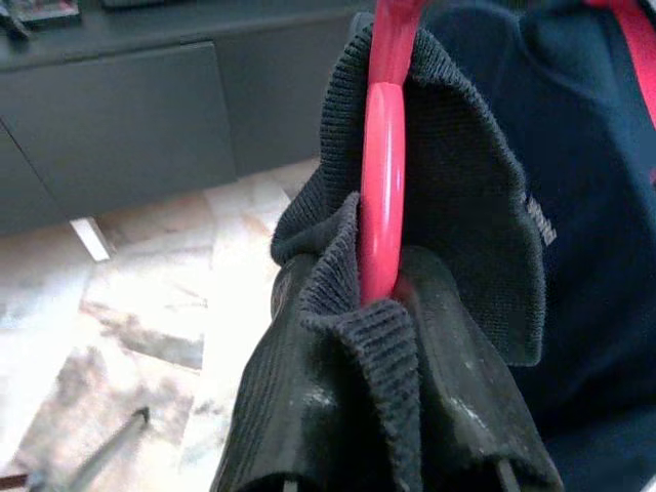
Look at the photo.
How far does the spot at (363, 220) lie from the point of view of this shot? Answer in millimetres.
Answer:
Approximately 75 mm.
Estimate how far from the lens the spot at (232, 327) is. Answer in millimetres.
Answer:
The spot at (232, 327) sits about 938 mm away.
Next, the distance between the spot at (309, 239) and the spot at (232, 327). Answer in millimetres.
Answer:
Straight line: 894 mm.
